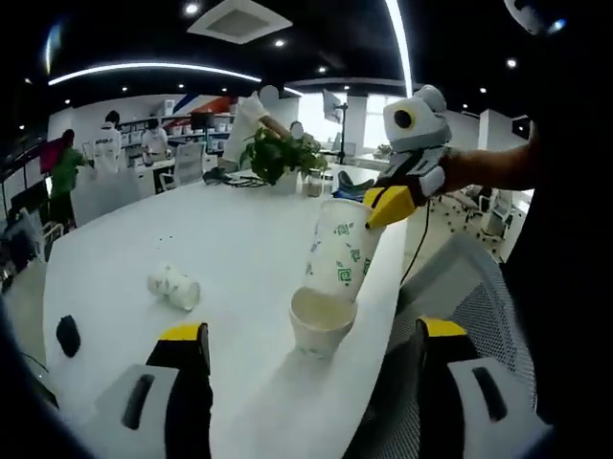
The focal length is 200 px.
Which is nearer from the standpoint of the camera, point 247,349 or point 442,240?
point 247,349

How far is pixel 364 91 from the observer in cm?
455.0

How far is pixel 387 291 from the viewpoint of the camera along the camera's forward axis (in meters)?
0.378

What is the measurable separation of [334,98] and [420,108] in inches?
92.92

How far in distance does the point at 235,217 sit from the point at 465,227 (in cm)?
371.4

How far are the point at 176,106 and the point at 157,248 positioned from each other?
567.7 centimetres

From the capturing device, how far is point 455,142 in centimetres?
396.2

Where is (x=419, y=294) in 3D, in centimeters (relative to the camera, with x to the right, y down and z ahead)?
(21.2, 12.7, 34.1)

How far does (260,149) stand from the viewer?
0.806 meters

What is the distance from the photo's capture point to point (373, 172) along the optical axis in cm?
179.2

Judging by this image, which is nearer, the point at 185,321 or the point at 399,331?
the point at 185,321

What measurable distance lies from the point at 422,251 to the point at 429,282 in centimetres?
215.8

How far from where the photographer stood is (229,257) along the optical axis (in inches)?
17.71

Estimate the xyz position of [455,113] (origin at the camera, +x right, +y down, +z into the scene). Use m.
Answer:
(3.889, -3.113, 3.726)

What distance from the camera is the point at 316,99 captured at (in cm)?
506.6

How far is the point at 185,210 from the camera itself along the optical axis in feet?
2.295

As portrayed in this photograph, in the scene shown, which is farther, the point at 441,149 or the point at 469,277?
the point at 469,277
